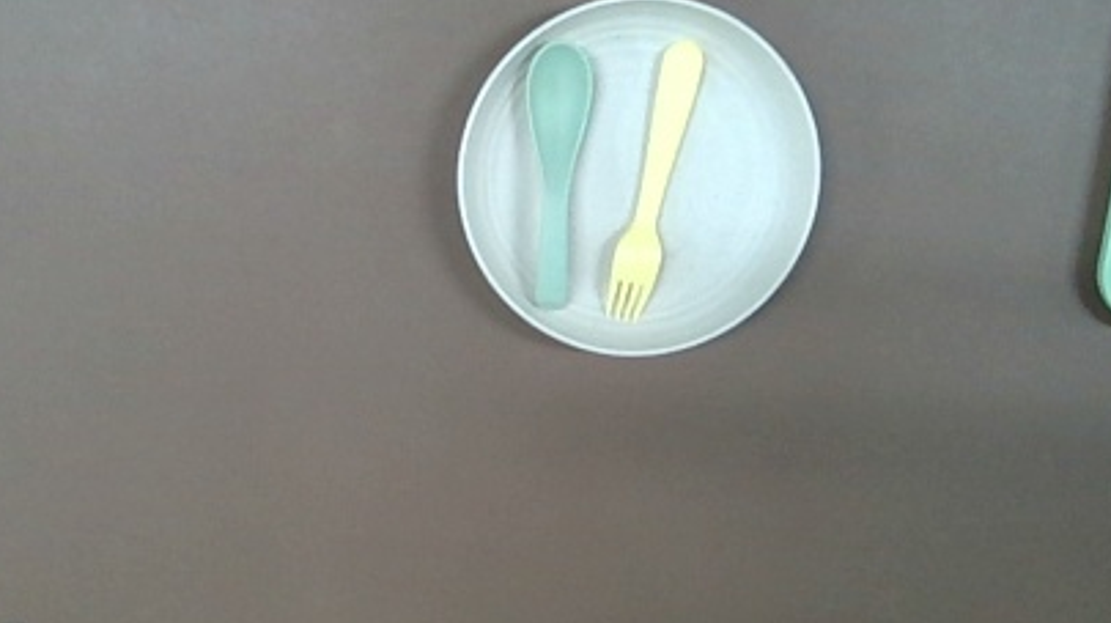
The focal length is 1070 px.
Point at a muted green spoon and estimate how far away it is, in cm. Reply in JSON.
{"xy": [560, 78], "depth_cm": 59.1}
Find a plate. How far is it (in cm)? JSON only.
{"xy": [739, 212], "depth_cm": 61.0}
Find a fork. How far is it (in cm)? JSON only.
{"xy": [635, 270], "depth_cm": 61.0}
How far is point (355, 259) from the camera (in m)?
0.63
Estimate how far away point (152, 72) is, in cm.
61.4
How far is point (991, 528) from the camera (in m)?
0.63
